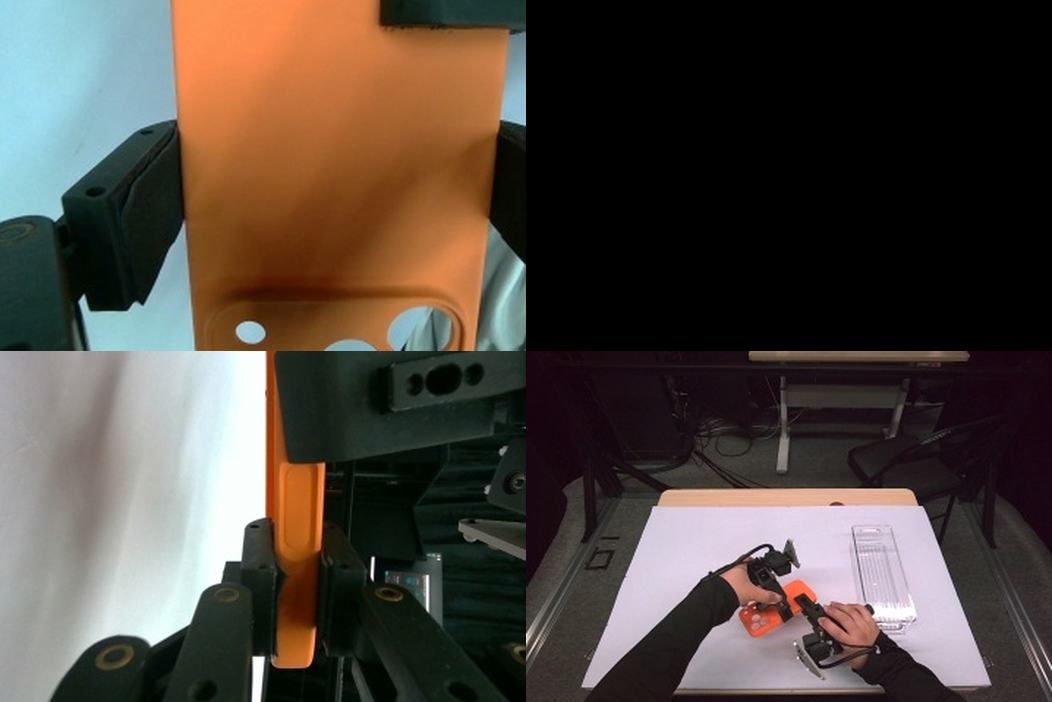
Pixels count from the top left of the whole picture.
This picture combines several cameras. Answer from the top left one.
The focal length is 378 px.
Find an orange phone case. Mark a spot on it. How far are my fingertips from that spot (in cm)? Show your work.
Where the fingertips would meet: pixel (344, 149), depth ≈ 11.2 cm
Orange phone case: pixel (334, 124), depth ≈ 8.1 cm
Ahead = object depth - fingertip depth = 8.1 - 11.2 = -3.1 cm
Right of the fingertips ≈ -0.5 cm
Down from the fingertips ≈ -0.6 cm
Total distance = √(ahead² + right² + down²) = √((-3.1)² + (-0.5)² + (-0.6)²) = 3.2 cm
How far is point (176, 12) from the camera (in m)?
0.077
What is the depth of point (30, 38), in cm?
13.6
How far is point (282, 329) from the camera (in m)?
0.088
